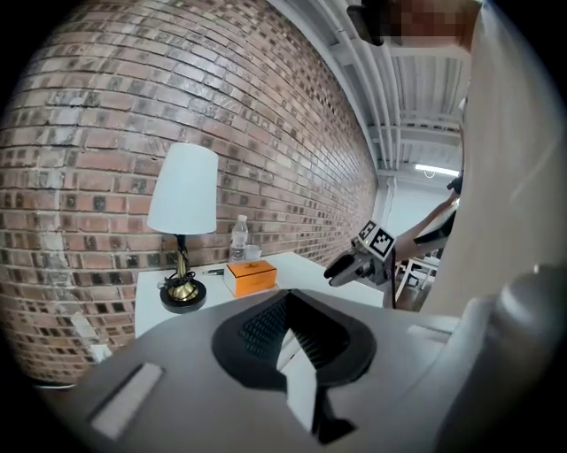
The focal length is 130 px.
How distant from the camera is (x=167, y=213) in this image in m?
0.195

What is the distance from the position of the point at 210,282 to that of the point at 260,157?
1.793 ft

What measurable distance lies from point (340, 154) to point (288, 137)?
2.601 ft

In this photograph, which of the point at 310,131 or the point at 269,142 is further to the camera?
the point at 310,131

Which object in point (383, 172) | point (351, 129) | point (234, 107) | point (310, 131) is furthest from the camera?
point (383, 172)

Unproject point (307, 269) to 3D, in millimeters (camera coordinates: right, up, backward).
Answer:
(120, -235, -678)

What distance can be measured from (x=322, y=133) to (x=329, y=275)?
101.9 centimetres

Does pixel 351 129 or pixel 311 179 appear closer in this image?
pixel 311 179

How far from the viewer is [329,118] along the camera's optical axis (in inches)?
36.58

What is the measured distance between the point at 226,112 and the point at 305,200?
67.6cm

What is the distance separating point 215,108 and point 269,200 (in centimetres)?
46.7

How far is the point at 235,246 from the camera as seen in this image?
0.477 meters

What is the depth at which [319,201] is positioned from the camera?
3.454 ft

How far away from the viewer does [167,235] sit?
0.366 metres

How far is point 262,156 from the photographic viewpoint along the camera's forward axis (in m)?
0.578

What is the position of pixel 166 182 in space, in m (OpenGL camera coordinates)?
(-0.222, 0.079, -0.195)

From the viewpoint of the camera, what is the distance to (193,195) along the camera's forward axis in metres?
0.225

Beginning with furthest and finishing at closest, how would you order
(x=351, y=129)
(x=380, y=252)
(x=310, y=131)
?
1. (x=351, y=129)
2. (x=310, y=131)
3. (x=380, y=252)

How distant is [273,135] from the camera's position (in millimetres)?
590

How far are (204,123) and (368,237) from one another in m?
0.626

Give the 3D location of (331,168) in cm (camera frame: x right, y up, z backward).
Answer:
(41.7, 50.5, -110.8)

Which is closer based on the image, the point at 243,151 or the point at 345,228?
the point at 243,151

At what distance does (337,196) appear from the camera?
1.320m
